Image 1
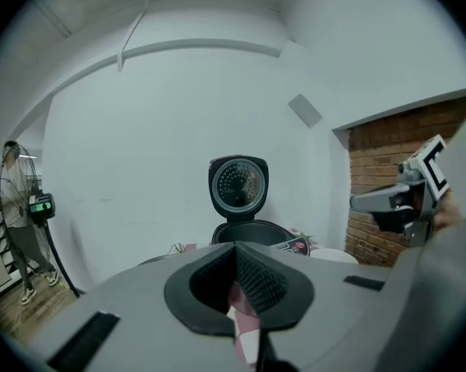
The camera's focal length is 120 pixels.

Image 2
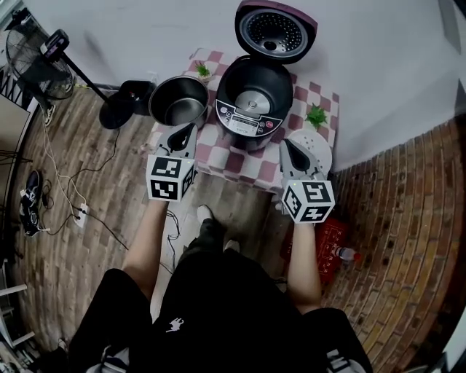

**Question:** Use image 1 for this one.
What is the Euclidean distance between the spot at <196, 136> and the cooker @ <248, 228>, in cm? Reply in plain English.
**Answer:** Roughly 55.7cm in a straight line.

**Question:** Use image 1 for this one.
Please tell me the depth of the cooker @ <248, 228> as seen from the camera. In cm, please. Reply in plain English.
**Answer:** Roughly 51.1cm.

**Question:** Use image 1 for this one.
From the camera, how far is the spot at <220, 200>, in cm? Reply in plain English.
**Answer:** Estimated at 52.2cm.

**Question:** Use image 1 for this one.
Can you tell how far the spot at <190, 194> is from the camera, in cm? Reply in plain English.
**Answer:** 67.1cm, roughly.

